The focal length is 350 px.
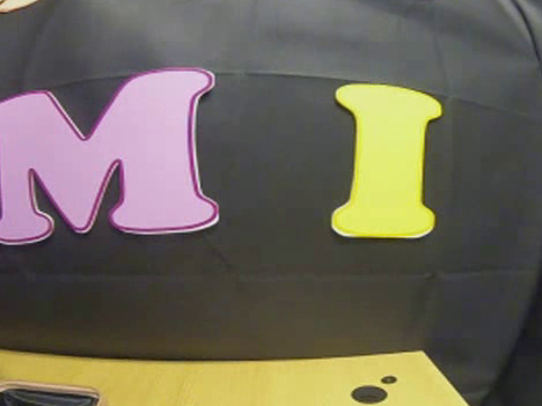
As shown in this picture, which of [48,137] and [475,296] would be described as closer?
[48,137]

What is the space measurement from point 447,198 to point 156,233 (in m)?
0.43

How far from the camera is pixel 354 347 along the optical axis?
549 mm

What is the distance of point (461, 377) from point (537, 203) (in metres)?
0.46

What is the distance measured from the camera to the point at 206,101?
439 millimetres

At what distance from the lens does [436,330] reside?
0.55m

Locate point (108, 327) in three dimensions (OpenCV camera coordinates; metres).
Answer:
(-0.276, 0.218, 0.505)

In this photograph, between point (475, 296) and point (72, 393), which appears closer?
point (72, 393)

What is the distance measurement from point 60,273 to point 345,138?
47.8 cm

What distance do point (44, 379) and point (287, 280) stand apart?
505 mm

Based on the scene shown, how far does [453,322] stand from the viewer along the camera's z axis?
21.65 inches

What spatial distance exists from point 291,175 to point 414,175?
0.18 metres

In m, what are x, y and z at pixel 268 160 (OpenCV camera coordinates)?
(-0.004, -0.066, 0.464)

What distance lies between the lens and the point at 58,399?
340 millimetres

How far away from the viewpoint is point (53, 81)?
0.41 meters

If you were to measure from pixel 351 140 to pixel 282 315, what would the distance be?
317 millimetres

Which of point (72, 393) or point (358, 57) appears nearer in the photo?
point (72, 393)

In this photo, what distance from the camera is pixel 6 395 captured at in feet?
1.08

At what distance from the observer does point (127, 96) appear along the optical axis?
426mm

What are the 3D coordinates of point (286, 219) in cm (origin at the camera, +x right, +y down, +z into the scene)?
(2.1, 2.5, 48.4)

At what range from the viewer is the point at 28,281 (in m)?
0.47
